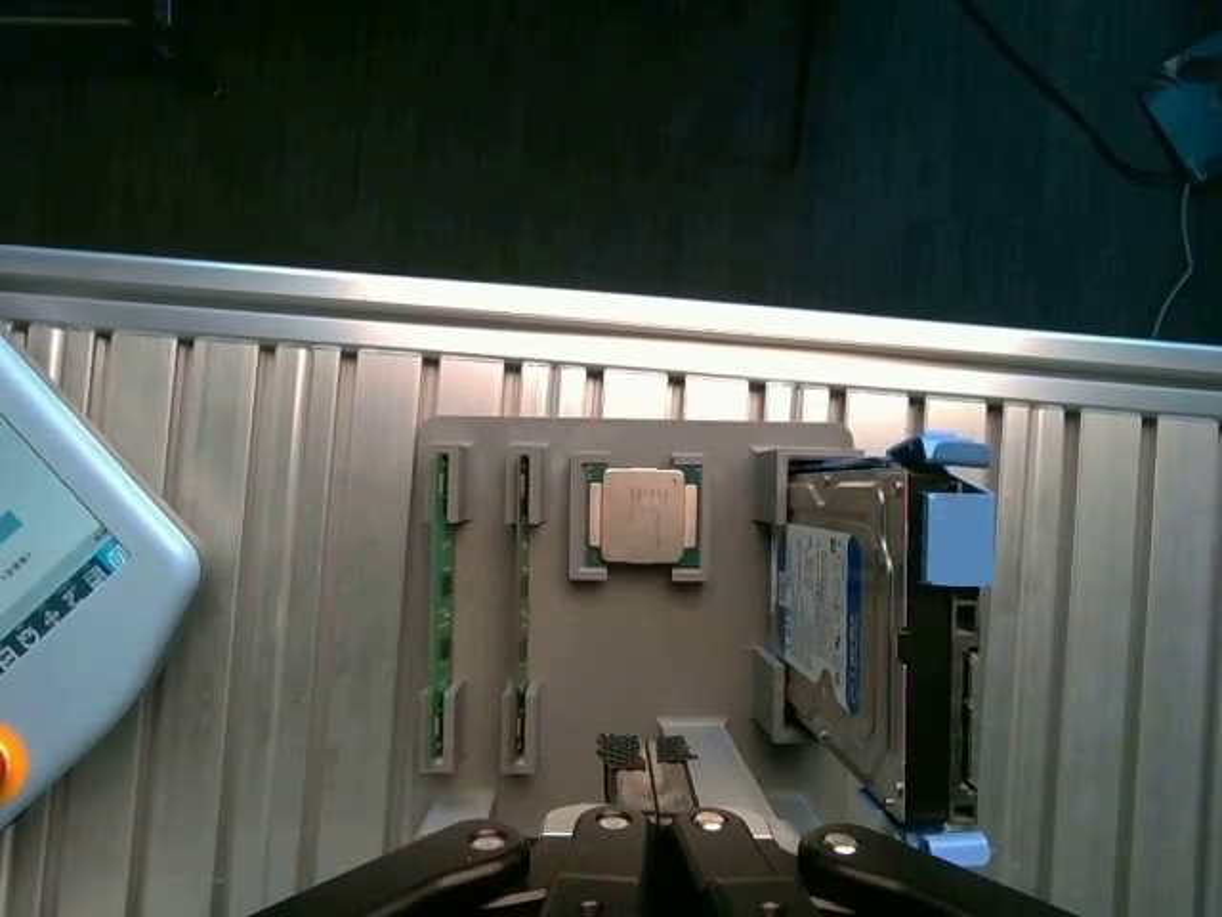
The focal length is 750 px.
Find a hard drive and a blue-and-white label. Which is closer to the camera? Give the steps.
Hard drive: pixel (884, 545), depth ≈ 22.7 cm
Blue-and-white label: pixel (821, 583), depth ≈ 28.2 cm
Comparison: 22.7 < 28.2
Closer to the camera: hard drive
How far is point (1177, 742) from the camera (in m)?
0.375
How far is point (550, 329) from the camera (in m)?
0.372
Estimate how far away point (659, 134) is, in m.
1.269
